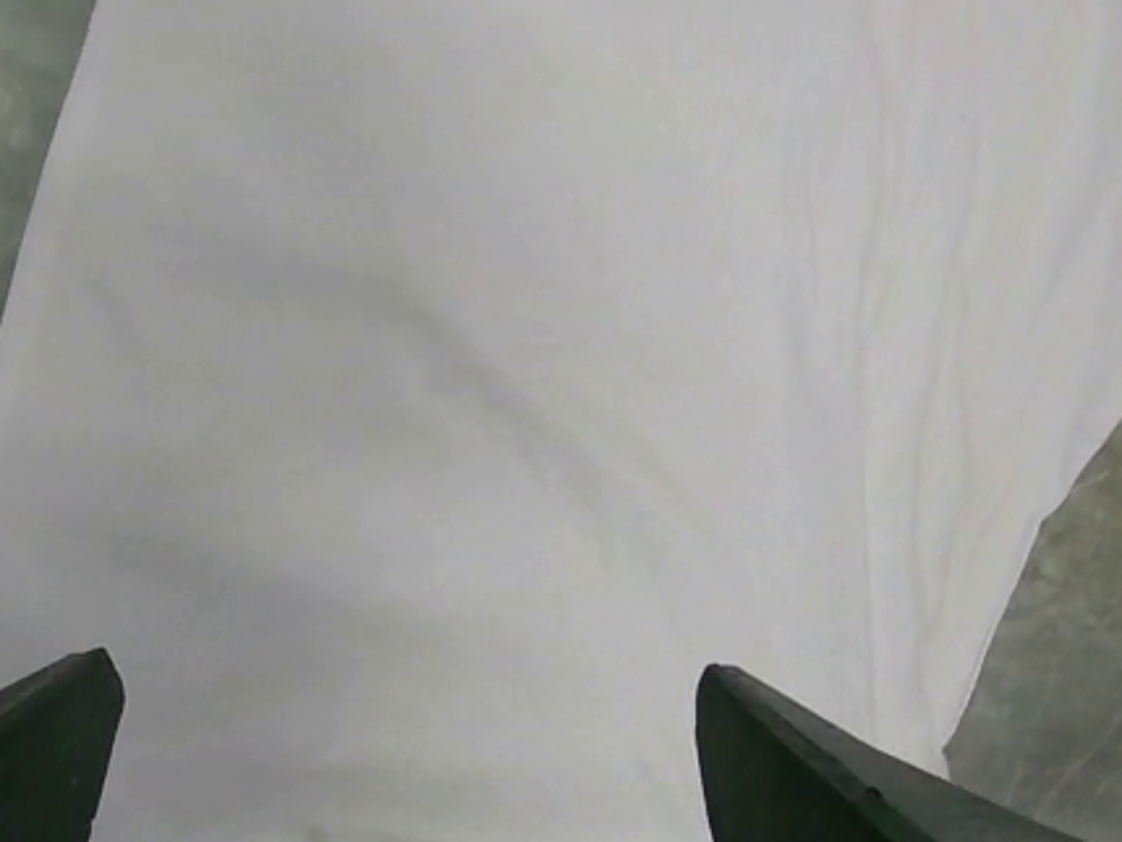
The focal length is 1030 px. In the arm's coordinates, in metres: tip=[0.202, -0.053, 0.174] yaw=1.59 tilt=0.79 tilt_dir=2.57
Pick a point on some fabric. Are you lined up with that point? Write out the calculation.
Fabric: at (537, 322)
Going straight down, the gripper lands at: (140, 491)
Offset right in the image ≈ 0.129 m
Offset up in the image ≈ 0.047 m
Image right, in the arm's axes = (cos(yaw), sin(yaw)) = (cos(1.59), sin(1.59)) = (-0.019, 1.000)
Image up, in the arm's axes = (-sin(yaw), cos(yaw)) = (-1.000, -0.019)
Move = offset right × image right + offset up × image up = 0.129 × (-0.019, 1.000) + 0.047 × (-1.000, -0.019) = (-0.049, 0.128) m
Target = tip + move = (0.202, -0.053) + (-0.049, 0.128) = (0.153, 0.075) m
Length of the move = √((-0.049)² + 0.128²) = 0.137 m
Lined up (within 0.02 m)? 0.137 ≥ 0.02, so no
